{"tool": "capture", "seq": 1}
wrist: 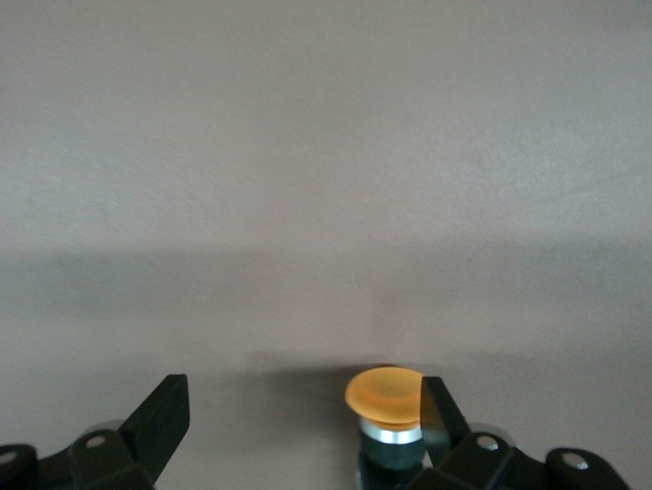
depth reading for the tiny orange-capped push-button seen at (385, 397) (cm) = 15.9
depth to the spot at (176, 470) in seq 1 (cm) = 19.0
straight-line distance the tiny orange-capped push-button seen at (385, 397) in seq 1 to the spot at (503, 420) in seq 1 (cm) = 7.0
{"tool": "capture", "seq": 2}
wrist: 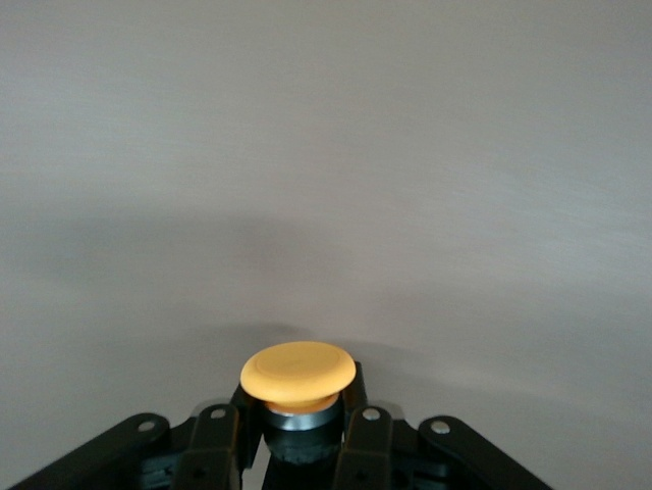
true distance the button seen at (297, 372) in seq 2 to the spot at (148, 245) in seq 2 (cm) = 10.2
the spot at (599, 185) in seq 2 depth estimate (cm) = 16.9
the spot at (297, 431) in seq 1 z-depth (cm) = 18.8
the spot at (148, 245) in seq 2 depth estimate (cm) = 18.4
